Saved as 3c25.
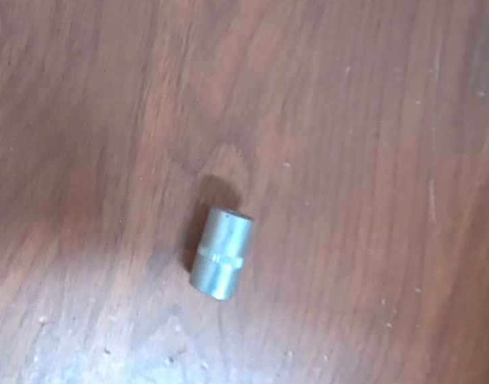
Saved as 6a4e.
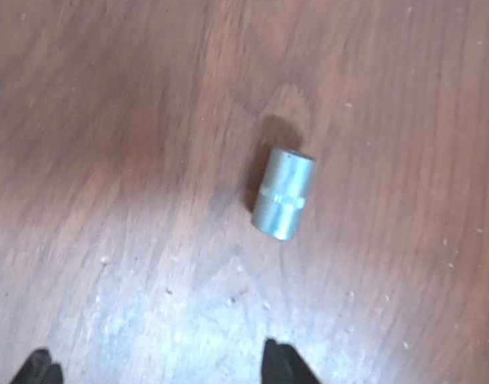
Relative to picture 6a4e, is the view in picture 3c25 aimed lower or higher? higher
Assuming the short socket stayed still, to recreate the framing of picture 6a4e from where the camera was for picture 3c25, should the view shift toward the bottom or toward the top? toward the bottom
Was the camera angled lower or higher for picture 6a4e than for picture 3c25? lower
